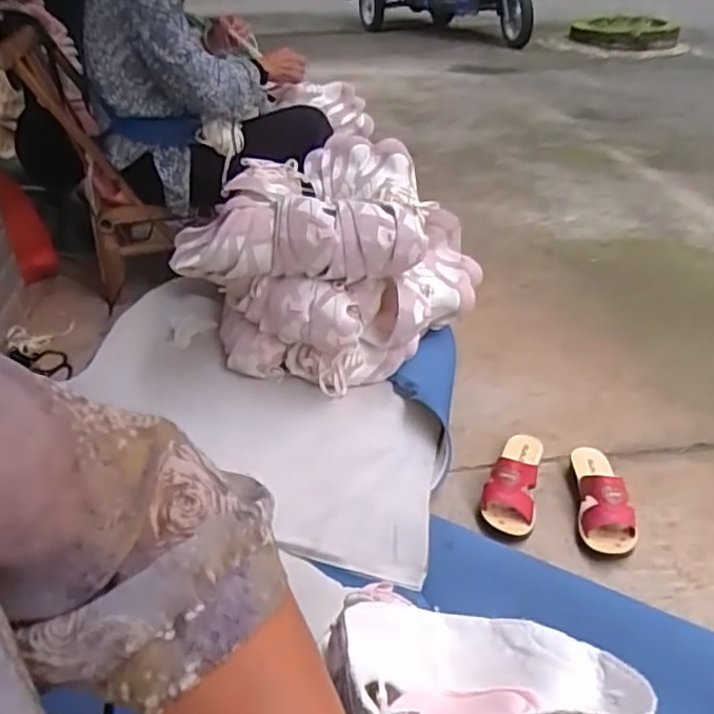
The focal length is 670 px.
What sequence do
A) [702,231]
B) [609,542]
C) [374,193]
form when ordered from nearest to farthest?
1. [609,542]
2. [374,193]
3. [702,231]

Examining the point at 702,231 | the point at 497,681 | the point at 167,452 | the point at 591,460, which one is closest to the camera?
the point at 167,452

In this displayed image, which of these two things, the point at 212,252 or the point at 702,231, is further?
the point at 702,231

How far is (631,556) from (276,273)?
759 mm

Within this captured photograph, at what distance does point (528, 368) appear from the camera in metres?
1.395

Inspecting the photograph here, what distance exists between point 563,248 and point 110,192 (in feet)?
3.919

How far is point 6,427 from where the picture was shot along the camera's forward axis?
0.232 metres

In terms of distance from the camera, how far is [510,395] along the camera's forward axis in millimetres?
1344

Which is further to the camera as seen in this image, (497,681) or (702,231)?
(702,231)

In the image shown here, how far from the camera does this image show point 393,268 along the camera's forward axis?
1.231 meters

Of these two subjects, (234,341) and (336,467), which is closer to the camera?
(336,467)

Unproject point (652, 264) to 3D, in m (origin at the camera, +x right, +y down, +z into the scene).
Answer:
(0.806, -0.252, 1.824)

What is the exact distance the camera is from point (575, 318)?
1.545m

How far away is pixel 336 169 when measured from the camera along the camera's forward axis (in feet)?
4.444

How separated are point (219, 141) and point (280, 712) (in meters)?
1.330

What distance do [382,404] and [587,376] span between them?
1.438ft

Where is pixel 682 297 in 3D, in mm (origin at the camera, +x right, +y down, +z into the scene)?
(816, -149, 1673)

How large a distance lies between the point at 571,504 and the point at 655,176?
1.726 meters

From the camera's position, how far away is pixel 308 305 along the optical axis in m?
1.199

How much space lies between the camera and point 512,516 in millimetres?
1051

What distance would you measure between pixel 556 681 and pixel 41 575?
371mm

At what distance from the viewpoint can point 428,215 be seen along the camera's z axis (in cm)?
134.4

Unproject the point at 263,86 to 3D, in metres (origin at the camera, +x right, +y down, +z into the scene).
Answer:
(-0.197, -0.570, 1.409)
